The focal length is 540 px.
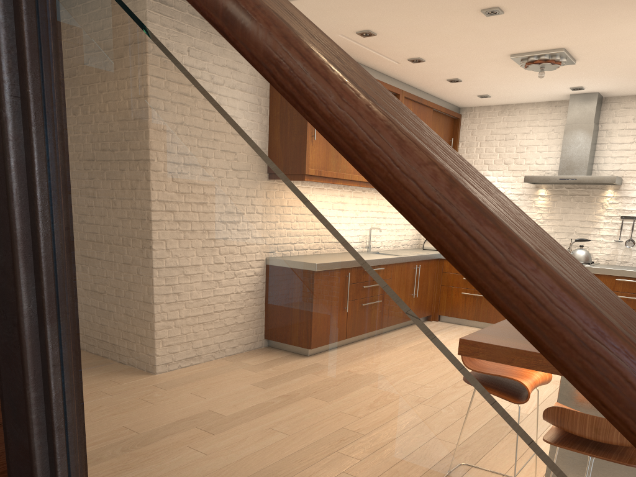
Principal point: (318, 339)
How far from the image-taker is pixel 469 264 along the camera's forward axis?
13.0 inches

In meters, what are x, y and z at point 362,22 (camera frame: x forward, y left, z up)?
(4.13, -0.34, 2.42)

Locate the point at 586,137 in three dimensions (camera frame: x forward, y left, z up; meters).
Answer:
(6.17, -3.05, 2.30)

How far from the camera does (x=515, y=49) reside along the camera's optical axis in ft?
15.2

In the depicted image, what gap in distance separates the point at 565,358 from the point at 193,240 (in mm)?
373

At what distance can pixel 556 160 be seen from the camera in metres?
6.66

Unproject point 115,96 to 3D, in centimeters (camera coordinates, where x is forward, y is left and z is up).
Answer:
(58, 22, 26)

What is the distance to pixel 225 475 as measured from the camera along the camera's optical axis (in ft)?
1.89

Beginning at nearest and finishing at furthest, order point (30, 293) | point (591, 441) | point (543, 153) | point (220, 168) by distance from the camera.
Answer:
point (220, 168), point (30, 293), point (591, 441), point (543, 153)

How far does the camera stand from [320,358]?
47 cm

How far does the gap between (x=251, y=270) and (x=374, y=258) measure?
18.1ft

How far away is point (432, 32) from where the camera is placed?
4.30m

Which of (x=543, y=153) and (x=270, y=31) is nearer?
(x=270, y=31)

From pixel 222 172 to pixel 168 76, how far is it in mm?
118

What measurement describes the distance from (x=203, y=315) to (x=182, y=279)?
46 millimetres

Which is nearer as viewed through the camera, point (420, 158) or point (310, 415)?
point (420, 158)

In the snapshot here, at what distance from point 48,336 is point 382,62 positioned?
533cm

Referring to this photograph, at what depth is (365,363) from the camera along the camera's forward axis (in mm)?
444

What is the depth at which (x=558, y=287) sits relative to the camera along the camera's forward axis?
0.31 m

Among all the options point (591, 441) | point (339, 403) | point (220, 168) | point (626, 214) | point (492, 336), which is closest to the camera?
point (339, 403)

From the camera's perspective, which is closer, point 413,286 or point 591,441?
point 591,441

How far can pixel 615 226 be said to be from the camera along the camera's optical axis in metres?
6.41

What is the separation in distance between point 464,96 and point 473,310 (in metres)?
2.61
